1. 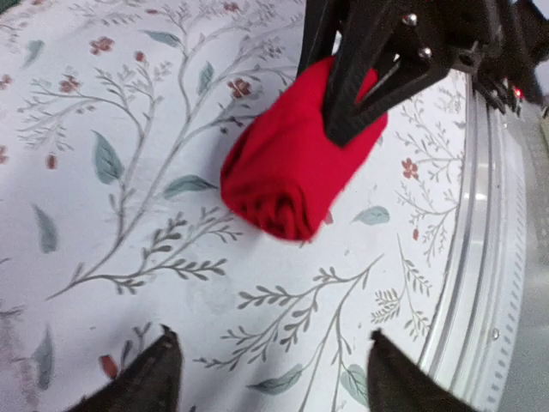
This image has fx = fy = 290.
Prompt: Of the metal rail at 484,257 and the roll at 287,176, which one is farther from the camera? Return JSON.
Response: {"estimate": "metal rail"}

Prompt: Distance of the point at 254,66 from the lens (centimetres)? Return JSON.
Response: {"estimate_cm": 17.8}

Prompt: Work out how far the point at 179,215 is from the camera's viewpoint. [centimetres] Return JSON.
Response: {"estimate_cm": 13.1}

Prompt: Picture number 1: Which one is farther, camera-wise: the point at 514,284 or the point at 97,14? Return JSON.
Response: {"estimate": "point at 514,284"}

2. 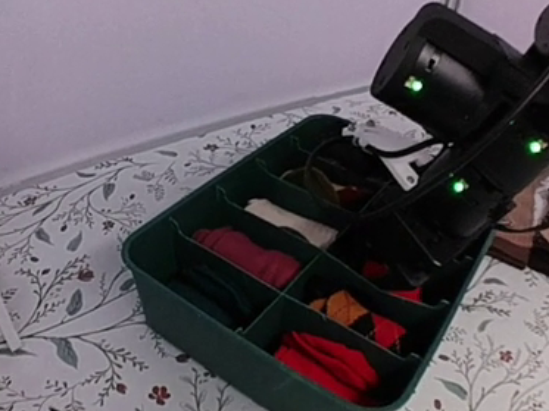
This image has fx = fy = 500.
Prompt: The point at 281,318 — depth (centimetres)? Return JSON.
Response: {"estimate_cm": 37.1}

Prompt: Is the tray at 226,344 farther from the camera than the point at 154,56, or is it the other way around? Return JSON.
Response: {"estimate": "point at 154,56"}

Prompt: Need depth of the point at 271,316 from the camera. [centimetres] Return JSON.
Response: {"estimate_cm": 36.1}

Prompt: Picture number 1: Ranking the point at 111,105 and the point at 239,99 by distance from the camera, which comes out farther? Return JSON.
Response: {"estimate": "point at 239,99"}

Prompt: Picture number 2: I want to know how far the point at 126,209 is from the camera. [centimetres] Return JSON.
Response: {"estimate_cm": 53.4}

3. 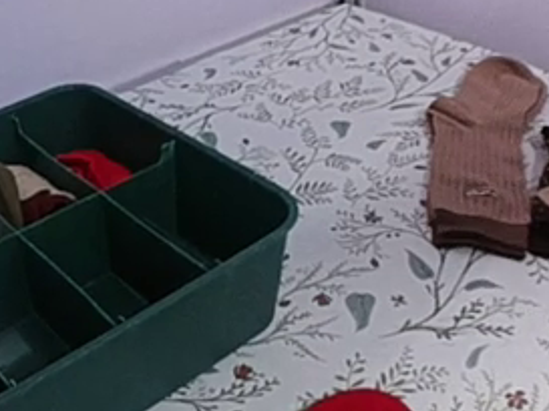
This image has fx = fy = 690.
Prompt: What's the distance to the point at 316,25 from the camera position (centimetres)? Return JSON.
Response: {"estimate_cm": 81.9}

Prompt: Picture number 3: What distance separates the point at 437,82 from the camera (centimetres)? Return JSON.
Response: {"estimate_cm": 69.3}

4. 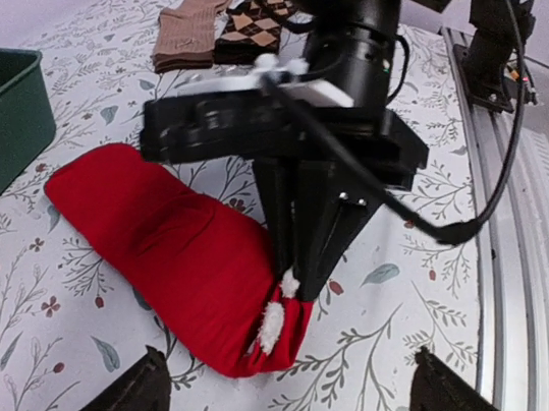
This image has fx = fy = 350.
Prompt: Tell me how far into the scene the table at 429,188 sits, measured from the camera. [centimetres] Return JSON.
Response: {"estimate_cm": 27.1}

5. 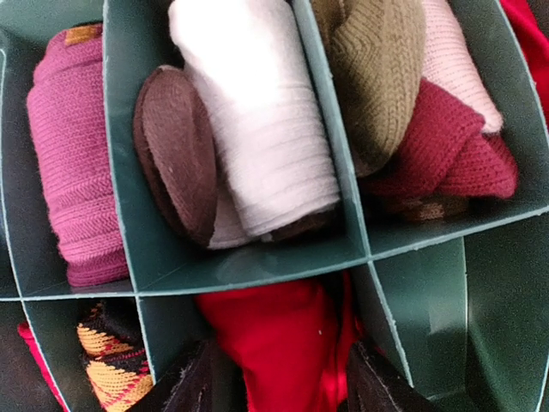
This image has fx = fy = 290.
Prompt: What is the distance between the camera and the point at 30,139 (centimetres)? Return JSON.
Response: {"estimate_cm": 8.8}

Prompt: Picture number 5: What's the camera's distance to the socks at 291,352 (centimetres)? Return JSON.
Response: {"estimate_cm": 8.8}

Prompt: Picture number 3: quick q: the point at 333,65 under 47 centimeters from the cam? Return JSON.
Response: {"estimate": false}

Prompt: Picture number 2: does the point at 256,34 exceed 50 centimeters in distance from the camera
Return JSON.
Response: {"estimate": true}

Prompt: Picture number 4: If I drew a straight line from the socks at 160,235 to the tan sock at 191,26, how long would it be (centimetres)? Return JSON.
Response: {"estimate_cm": 37.5}

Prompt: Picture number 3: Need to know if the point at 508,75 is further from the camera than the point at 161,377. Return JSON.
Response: {"estimate": true}

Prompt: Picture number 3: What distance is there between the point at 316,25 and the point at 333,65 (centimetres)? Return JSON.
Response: {"estimate_cm": 12.0}

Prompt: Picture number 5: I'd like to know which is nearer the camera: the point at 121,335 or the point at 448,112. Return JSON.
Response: {"estimate": "point at 448,112"}

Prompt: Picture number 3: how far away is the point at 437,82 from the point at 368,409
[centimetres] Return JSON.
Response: {"estimate_cm": 42.8}

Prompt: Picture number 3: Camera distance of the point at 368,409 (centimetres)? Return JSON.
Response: {"estimate_cm": 35.2}

